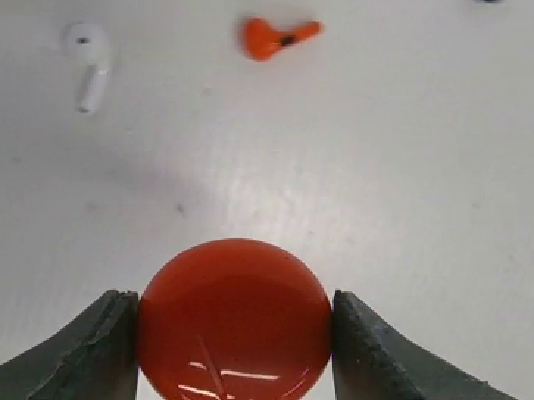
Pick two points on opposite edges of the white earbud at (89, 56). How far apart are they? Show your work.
Real size ≈ 2.9 cm
Endpoints: (83, 23), (99, 103)
Apparent size = sqrt((99 - 83)^2 + (103 - 23)^2) = 82 px
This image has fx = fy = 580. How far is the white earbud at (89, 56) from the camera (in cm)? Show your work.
Depth = focal length * real size / apparent size = 580 * 2.9 / 82 = 20.5 cm
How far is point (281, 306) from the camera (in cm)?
13.1
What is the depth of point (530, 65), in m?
0.26
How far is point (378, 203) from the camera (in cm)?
25.2
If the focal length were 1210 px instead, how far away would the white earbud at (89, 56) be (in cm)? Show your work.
Depth = focal length * real size / apparent size = 1210 * 2.9 / 82 = 42.8 cm
